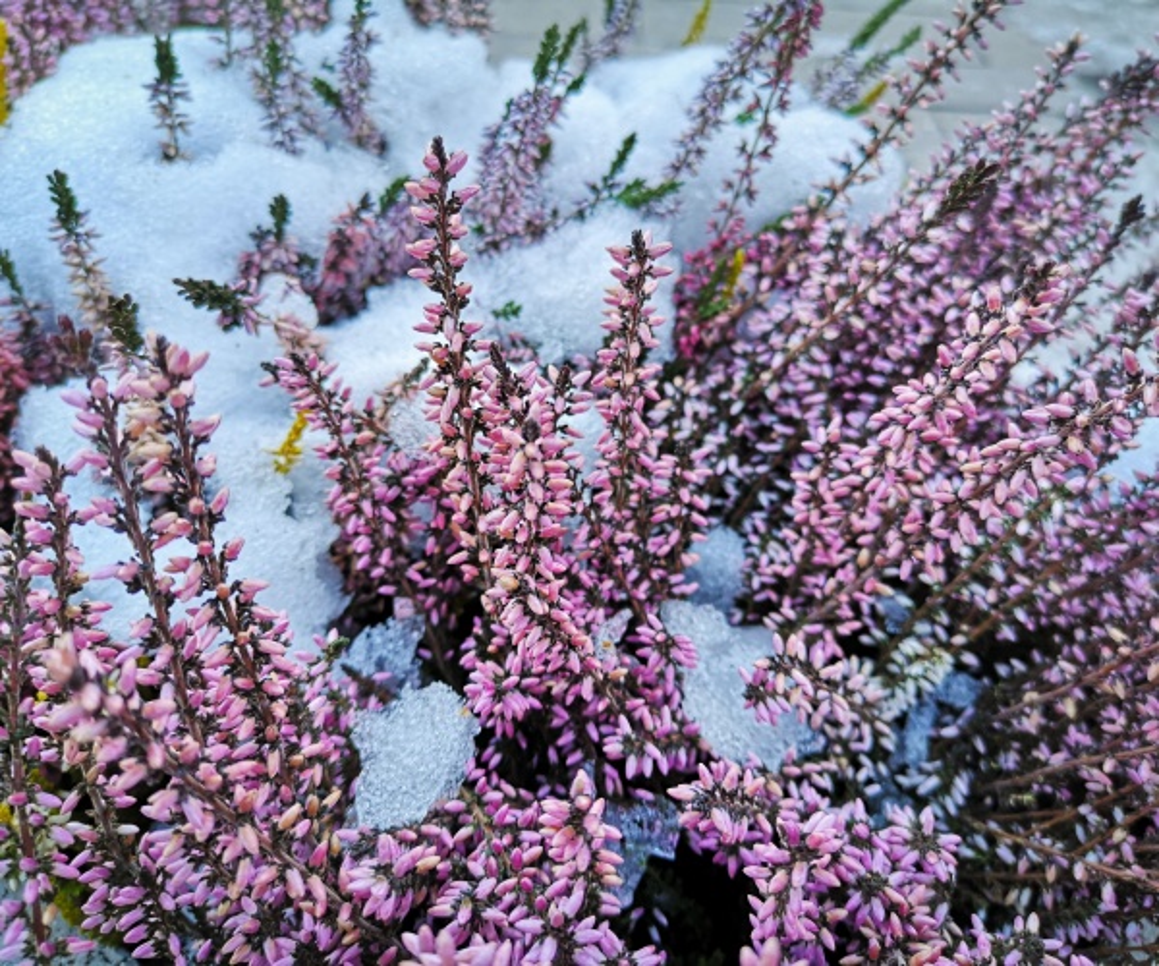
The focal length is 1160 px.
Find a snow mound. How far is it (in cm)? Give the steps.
Pixel: (412, 756)
Endpoints: (367, 823), (452, 690)
Apparent size = √((452 − 367)² + (823 − 690)²) = 158 px
Real size ≈ 4.3 cm
Distance = focal length × real size ÷ apparent size = 1160 × 4.3 ÷ 158 = 31.6 cm
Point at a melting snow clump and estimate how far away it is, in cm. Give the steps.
Pixel: (729, 688)
Endpoints: (682, 601), (775, 769)
Apparent size = √((775 − 682)² + (769 − 601)²) = 192 px
Real size ≈ 5.9 cm
Distance = focal length × real size ÷ apparent size = 1160 × 5.9 ÷ 192 = 35.6 cm
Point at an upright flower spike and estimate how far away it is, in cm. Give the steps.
Pixel: (452, 350)
Endpoints: (433, 142), (472, 578)
Apparent size = √((472 − 433)² + (578 − 142)²) = 438 px
Real size ≈ 10.5 cm
Distance = focal length × real size ÷ apparent size = 1160 × 10.5 ÷ 438 = 27.8 cm
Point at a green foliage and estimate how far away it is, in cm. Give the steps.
Pixel: (213, 298)
Endpoints: (174, 279), (244, 313)
Apparent size = √((244 − 174)² + (313 − 279)²) = 78 px
Real size ≈ 2.2 cm
Distance = focal length × real size ÷ apparent size = 1160 × 2.2 ÷ 78 = 32.7 cm
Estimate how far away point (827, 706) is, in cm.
31.7
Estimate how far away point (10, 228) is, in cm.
43.1
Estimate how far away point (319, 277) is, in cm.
43.7
